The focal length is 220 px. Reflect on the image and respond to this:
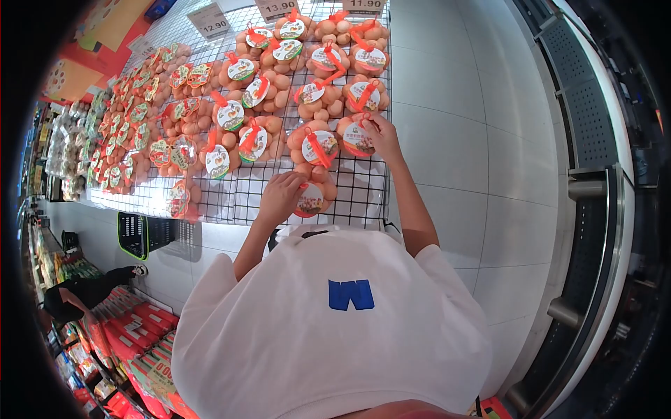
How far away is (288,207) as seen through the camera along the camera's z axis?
0.451m

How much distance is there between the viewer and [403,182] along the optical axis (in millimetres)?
432

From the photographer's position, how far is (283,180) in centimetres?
44.1

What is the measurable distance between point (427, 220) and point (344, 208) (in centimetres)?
22.3

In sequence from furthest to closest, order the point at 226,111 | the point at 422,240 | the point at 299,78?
the point at 299,78, the point at 226,111, the point at 422,240

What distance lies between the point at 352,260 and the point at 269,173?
0.388 meters

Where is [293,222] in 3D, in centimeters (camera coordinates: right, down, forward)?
(-13.9, 2.2, 56.4)

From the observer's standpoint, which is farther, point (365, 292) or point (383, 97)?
point (383, 97)

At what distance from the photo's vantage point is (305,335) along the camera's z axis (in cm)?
17.8

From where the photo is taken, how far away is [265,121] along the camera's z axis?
0.484 m

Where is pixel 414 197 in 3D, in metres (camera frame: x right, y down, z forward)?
(0.145, -0.034, 0.432)

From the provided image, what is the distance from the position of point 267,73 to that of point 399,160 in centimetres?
43.1

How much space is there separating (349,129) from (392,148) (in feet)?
0.344

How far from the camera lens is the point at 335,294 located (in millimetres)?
240

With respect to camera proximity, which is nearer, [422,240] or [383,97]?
[422,240]

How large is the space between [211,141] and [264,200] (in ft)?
0.805

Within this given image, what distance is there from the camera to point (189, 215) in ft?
1.811

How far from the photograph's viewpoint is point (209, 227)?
1.420 metres

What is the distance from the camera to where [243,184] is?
56.3 cm

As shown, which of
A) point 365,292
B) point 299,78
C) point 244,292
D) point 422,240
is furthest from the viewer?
point 299,78

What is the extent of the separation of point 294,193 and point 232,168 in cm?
24.0

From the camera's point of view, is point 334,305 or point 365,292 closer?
point 334,305

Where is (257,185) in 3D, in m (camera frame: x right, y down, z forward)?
(-0.249, -0.079, 0.562)
